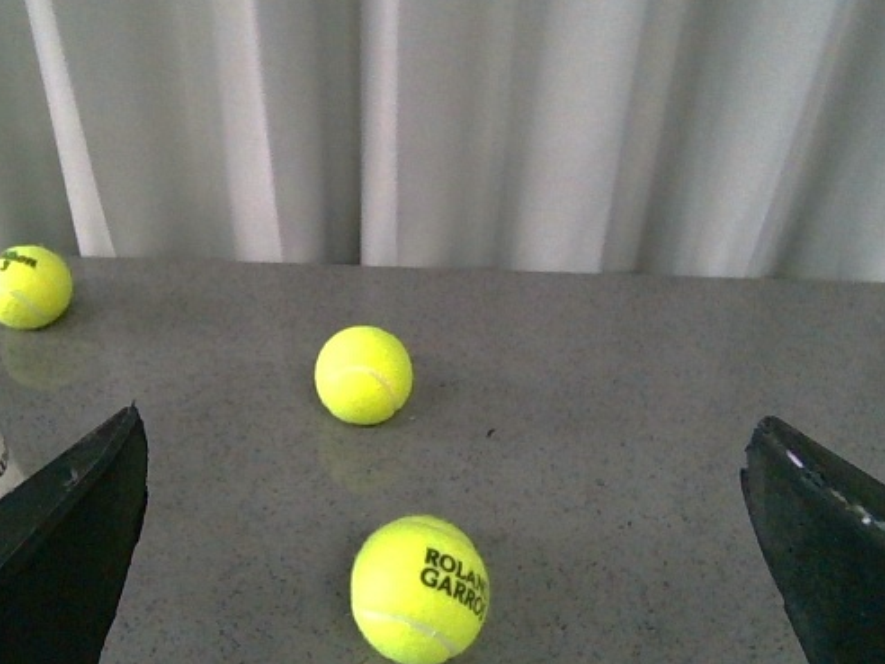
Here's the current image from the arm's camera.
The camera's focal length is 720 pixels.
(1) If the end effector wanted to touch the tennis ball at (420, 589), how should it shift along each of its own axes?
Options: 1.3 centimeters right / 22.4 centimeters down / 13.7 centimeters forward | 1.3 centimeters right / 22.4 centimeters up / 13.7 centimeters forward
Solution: 1.3 centimeters right / 22.4 centimeters down / 13.7 centimeters forward
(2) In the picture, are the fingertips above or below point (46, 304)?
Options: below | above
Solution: below
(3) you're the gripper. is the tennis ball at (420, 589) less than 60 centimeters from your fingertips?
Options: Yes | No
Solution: Yes
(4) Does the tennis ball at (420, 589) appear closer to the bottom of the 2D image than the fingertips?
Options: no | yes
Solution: yes
